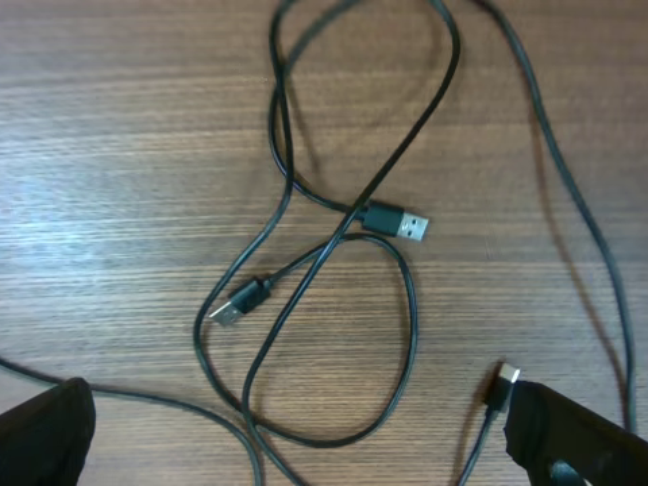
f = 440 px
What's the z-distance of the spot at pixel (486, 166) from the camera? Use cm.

21.7 cm

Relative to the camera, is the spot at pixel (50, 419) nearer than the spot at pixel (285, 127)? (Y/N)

Y

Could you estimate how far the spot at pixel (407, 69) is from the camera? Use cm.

21.4 cm

